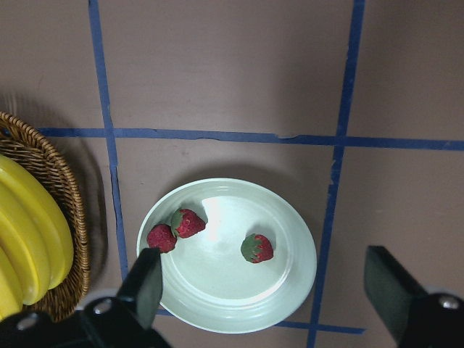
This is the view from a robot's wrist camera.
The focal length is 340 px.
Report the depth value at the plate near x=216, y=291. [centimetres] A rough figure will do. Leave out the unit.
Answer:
41
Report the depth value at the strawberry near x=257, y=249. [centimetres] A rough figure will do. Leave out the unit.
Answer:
35
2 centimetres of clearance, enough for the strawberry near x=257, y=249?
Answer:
Nope.
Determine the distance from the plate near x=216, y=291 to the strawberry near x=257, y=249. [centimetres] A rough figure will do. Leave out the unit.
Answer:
10
